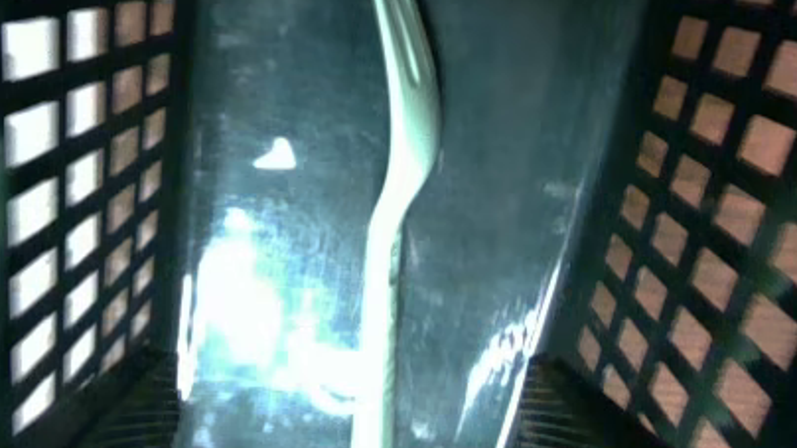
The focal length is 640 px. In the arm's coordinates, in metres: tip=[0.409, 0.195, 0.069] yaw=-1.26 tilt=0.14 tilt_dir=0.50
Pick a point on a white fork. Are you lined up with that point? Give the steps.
White fork: pixel (405, 48)
Spot straight below the gripper: (354, 222)
Offset right in the image ≈ 0.011 m
Offset up in the image ≈ 0.045 m
Image right, in the arm's axes = (cos(yaw), sin(yaw)) = (cos(-1.26), sin(-1.26)) = (0.306, -0.952)
Image up, in the arm's axes = (-sin(yaw), cos(yaw)) = (0.952, 0.306)
Move = offset right × image right + offset up × image up = 0.011 × (0.306, -0.952) + 0.045 × (0.952, 0.306) = (0.046, 0.003) m
Target = tip + move = (0.409, 0.195) + (0.046, 0.003) = (0.455, 0.198) m
Distance to move = √(0.046² + 0.003²) = 0.046 m
Lined up (within 0.02 m)? 0.046 ≥ 0.02, so no
